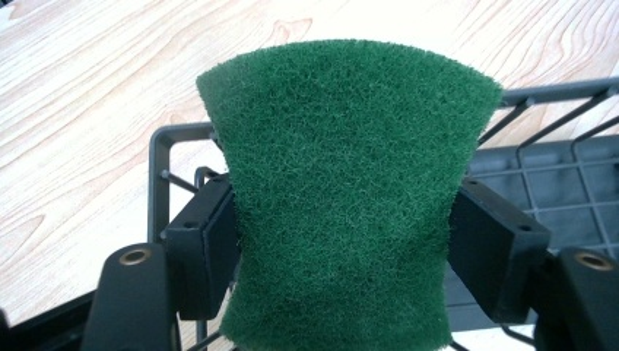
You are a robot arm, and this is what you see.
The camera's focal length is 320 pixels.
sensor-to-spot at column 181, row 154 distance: 8.4 inches
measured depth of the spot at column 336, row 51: 2.4 inches
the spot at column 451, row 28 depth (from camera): 9.1 inches
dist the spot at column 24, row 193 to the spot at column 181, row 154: 4.3 inches
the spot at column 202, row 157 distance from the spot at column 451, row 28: 7.9 inches
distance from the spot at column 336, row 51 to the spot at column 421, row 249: 1.9 inches
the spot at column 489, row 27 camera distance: 9.0 inches
